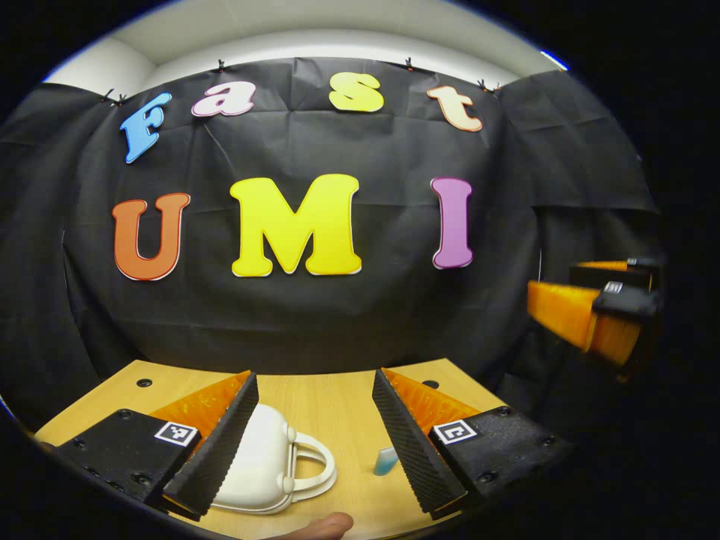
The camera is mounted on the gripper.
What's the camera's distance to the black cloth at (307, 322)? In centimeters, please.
Estimated at 59.3 cm.
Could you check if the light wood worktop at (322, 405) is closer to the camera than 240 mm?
No.
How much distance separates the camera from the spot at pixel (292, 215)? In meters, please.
0.558 m from the camera.
